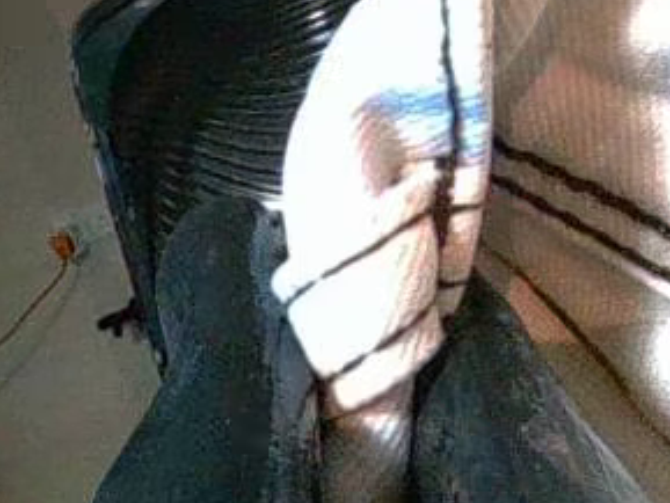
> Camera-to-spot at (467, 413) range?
The picture puts the spot at (467, 413) at a depth of 0.068 meters.
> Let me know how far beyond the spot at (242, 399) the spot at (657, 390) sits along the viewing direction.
Taking the spot at (242, 399) as the reference, the spot at (657, 390) is farther away by 0.027 meters.
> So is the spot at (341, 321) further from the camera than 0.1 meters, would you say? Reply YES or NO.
NO
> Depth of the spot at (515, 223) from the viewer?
Measured from the camera, the spot at (515, 223) is 0.088 meters away.
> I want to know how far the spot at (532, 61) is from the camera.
The depth of the spot at (532, 61) is 0.076 meters.
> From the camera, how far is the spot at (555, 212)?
The picture puts the spot at (555, 212) at a depth of 0.087 meters.
